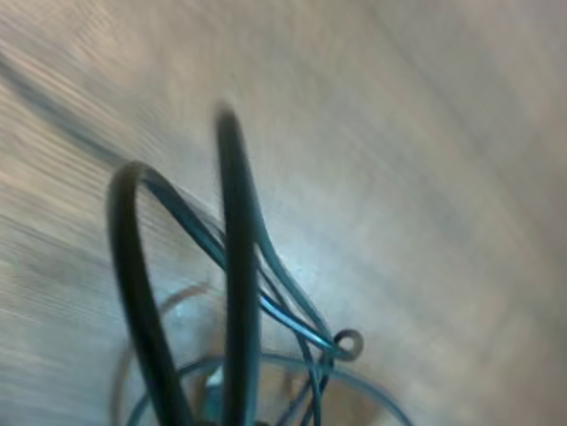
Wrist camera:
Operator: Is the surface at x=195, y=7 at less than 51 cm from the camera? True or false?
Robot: true
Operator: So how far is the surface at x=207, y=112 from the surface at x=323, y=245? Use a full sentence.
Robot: Between the surface at x=207, y=112 and the surface at x=323, y=245, the distance is 9.8 cm.
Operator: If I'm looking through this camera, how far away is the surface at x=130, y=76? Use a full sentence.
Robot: From the viewpoint of this photo, the surface at x=130, y=76 is 20.6 cm away.
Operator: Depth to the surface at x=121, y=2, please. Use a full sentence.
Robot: In camera coordinates, the surface at x=121, y=2 has a depth of 19.8 cm.
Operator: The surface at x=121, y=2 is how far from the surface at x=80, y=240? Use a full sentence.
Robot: Measured point to point, the surface at x=80, y=240 and the surface at x=121, y=2 are 8.7 cm apart.
